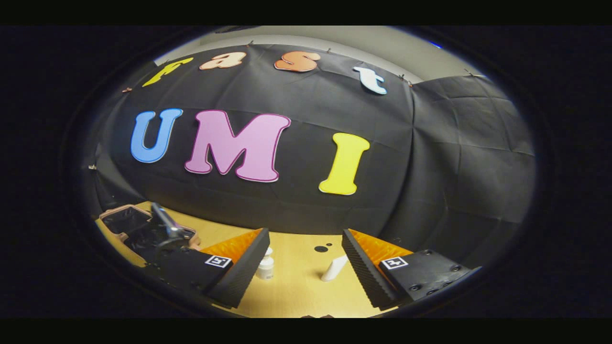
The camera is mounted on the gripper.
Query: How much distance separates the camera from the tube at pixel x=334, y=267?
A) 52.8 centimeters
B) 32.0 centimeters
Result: B)
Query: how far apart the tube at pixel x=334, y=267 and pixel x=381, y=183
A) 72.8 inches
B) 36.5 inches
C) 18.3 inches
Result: C)
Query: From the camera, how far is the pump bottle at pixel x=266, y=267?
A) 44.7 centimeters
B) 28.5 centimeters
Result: B)
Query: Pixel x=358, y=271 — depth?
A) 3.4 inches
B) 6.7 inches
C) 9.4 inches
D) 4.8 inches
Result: A)
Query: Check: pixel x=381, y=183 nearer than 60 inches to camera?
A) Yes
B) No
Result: A)
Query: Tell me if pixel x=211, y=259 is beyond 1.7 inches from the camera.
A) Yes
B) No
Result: A)
